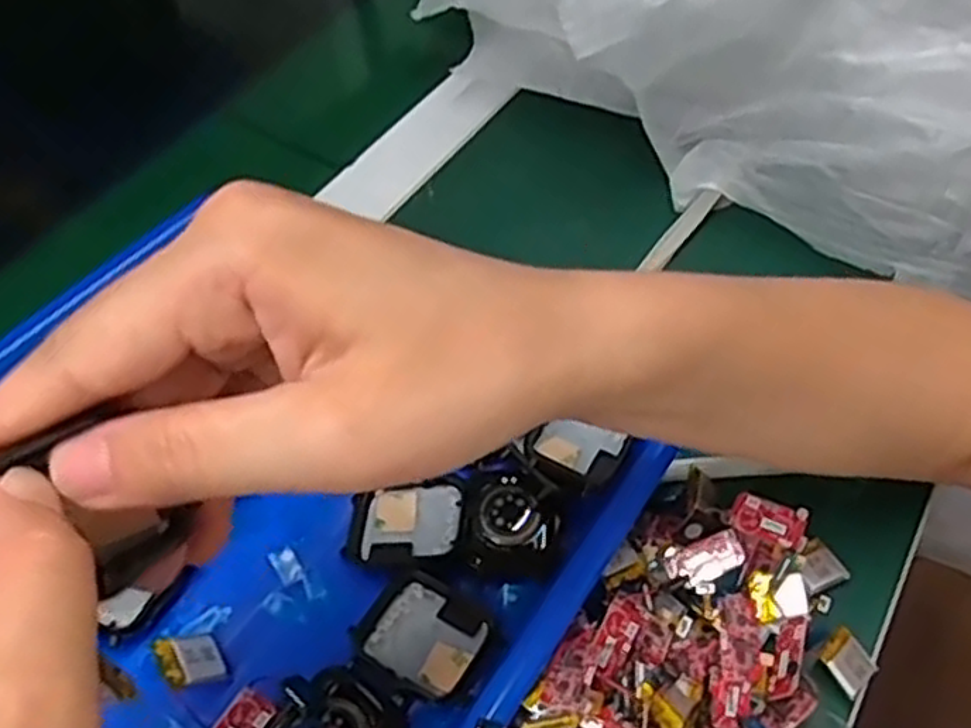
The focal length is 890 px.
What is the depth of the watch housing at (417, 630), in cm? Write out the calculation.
Endpoints: (374, 606), (475, 669)
True span ≈ 4.1 cm
Span in the image = √((475 − 374)² + (669 − 606)²) = 119 px
Distance from the camera = focal length × true span / span in the image = 890 × 4.1 / 119 = 30.7 cm
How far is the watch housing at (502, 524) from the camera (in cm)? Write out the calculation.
Endpoints: (506, 469), (506, 579)
True span ≈ 4.1 cm
Span in the image = 579 − 469 = 110 px
Distance from the camera = focal length × true span / span in the image = 890 × 4.1 / 110 = 33.2 cm
